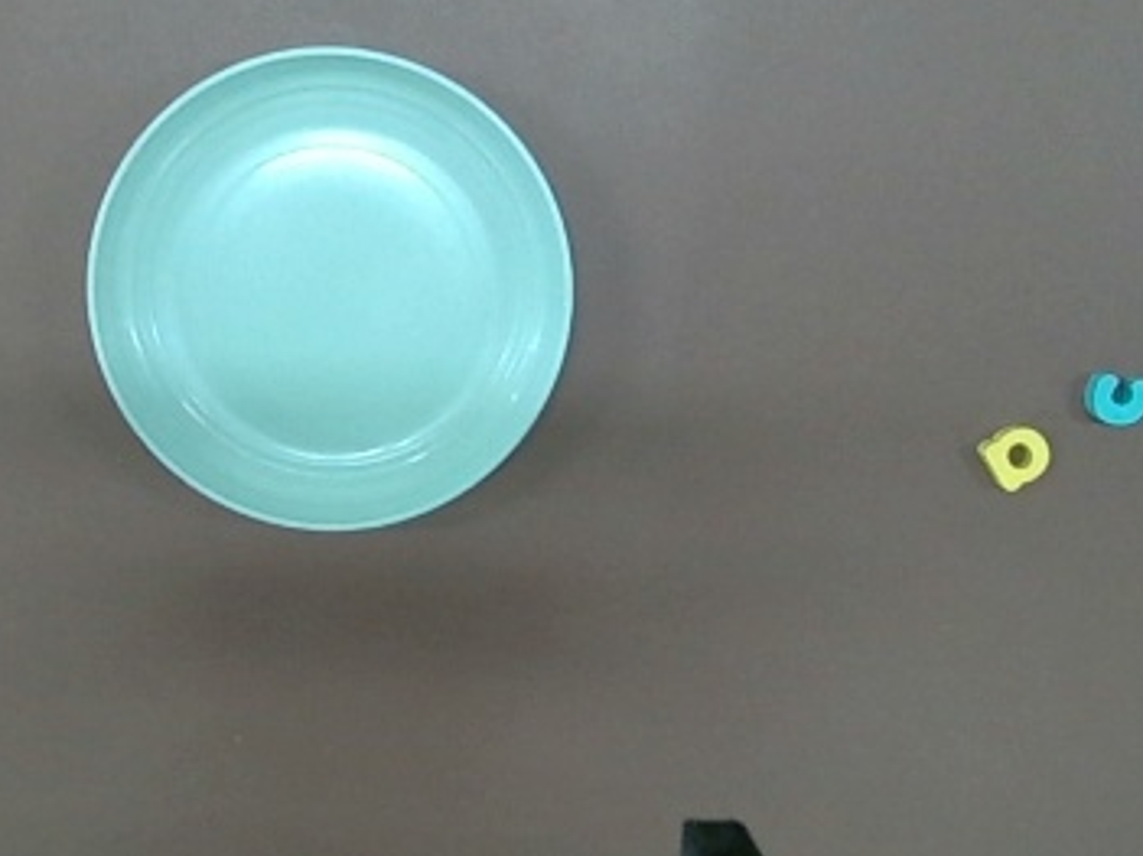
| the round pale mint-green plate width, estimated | 196 millimeters. |
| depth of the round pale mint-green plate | 533 millimeters. |
